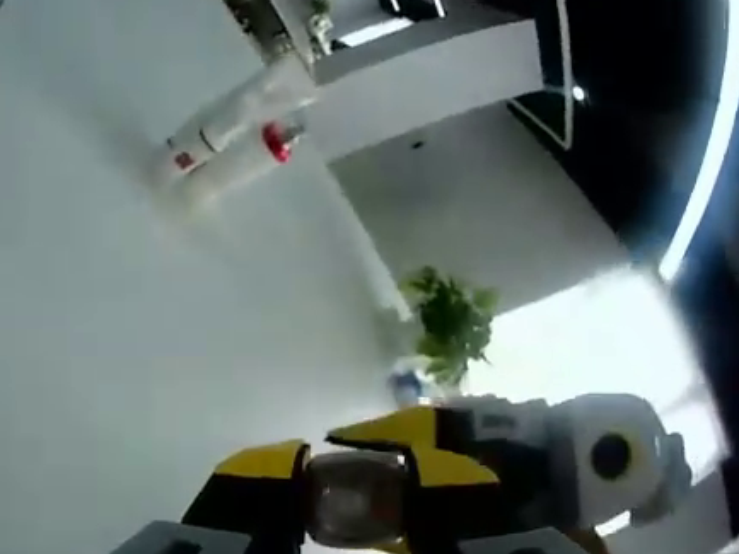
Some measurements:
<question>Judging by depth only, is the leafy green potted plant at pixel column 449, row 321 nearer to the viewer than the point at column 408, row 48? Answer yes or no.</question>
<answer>yes</answer>
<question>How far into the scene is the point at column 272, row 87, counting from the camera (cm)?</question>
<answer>About 29.0 centimeters.</answer>
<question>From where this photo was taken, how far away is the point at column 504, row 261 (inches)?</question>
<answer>Approximately 104.5 inches.</answer>
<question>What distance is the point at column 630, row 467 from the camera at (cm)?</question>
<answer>The point at column 630, row 467 sits about 12.1 centimeters away.</answer>
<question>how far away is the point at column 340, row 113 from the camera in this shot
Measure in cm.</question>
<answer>Roughly 254.8 centimeters.</answer>
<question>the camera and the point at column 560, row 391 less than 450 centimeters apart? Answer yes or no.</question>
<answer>yes</answer>
